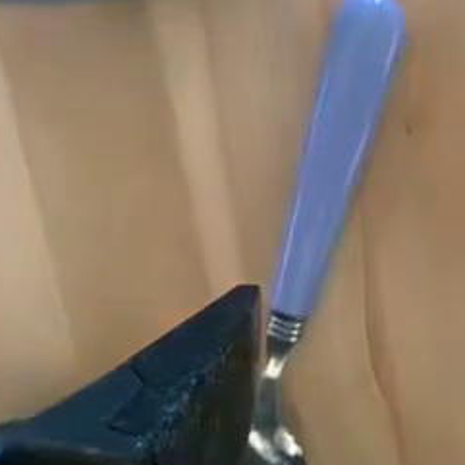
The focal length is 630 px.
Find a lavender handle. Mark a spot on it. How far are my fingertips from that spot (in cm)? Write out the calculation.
Where the fingertips would meet: at (376, 308), depth ~ 11.0 cm
Lavender handle: at (365, 29), depth ~ 16.0 cm
Forward = object depth - fingertip depth = 16.0 - 11.0 = 5.0 cm
Right of the fingertips ~ 0.2 cm
Down from the fingertips ~ -6.2 cm
Distance = sqrt(forward**2 + right**2 + down**2) = sqrt(5.0**2 + 0.2**2 + (-6.2)**2) = 8.0 cm
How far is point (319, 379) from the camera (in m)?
0.19
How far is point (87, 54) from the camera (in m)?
0.18
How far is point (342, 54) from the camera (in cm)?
16.2
